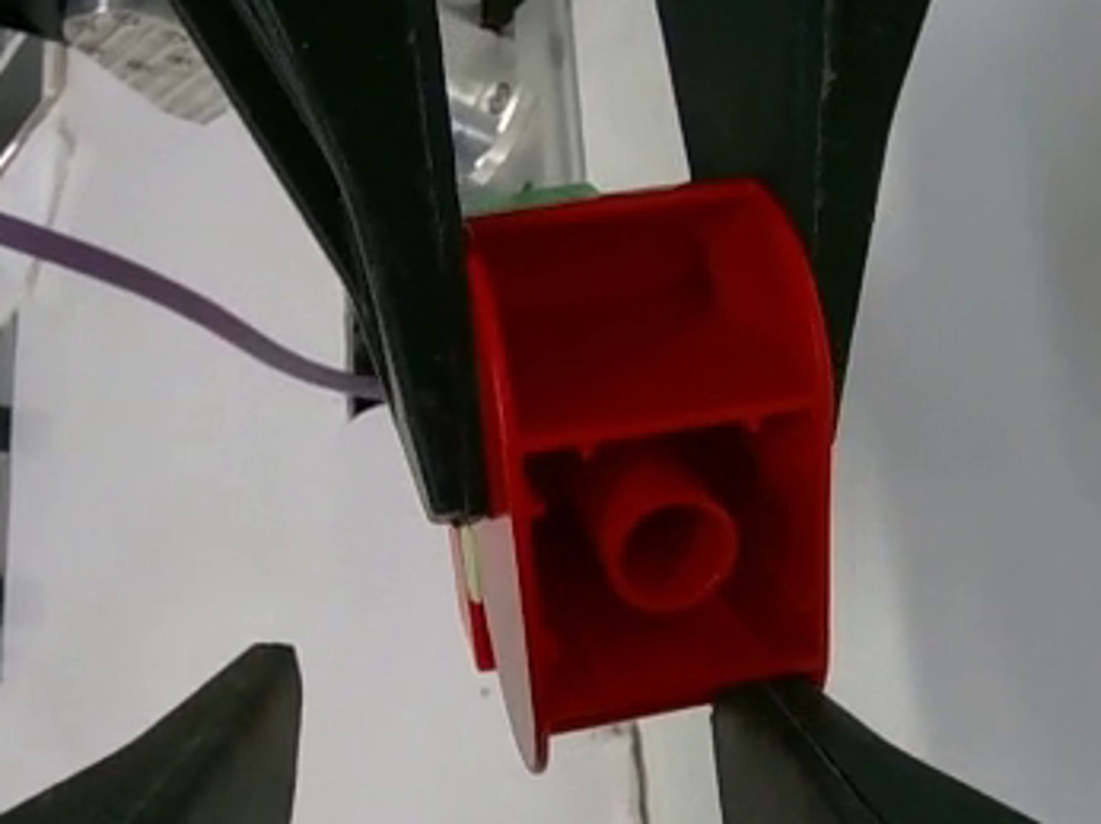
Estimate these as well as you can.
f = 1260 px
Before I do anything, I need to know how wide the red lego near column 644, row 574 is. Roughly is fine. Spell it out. Three centimetres
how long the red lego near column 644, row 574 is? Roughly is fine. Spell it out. Five centimetres
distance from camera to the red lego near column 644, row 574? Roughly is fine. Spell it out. Thirteen centimetres
